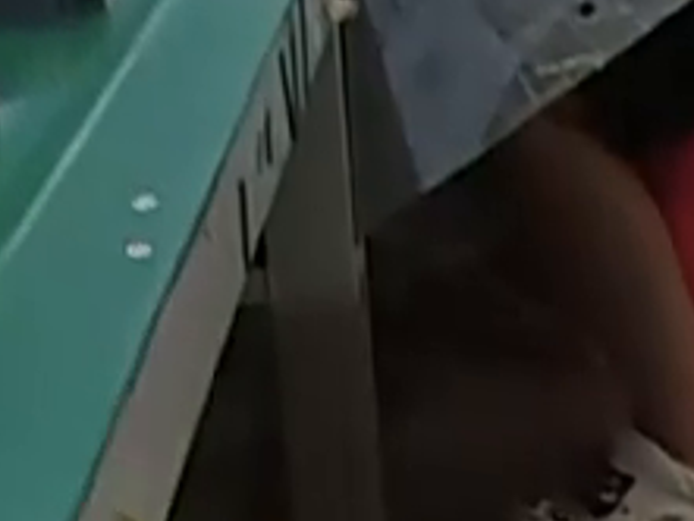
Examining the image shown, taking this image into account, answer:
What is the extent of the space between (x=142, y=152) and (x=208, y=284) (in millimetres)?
58

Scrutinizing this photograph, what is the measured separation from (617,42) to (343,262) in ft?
0.654

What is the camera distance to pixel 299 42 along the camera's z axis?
0.780 meters

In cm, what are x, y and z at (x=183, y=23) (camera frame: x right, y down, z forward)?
(-6.5, -9.4, 70.4)

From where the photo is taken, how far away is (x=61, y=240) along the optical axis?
1.661 feet

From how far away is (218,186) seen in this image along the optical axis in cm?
59.8

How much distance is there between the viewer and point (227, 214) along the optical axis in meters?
0.594

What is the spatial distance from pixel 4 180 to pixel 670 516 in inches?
39.69

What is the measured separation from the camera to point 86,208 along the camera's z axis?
1.736 ft

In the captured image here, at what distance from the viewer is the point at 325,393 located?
3.474ft

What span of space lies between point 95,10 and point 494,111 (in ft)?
0.847

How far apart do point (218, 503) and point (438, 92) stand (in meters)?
0.782

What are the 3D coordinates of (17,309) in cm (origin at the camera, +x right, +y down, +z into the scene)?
(-8.6, 1.3, 46.3)

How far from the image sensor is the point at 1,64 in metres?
0.790

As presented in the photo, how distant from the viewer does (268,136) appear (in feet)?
2.213

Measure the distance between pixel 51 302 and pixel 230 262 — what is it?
0.110 metres

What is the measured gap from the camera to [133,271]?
1.668 ft

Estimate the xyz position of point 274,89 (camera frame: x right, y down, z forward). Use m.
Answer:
(-0.029, -0.068, 0.707)
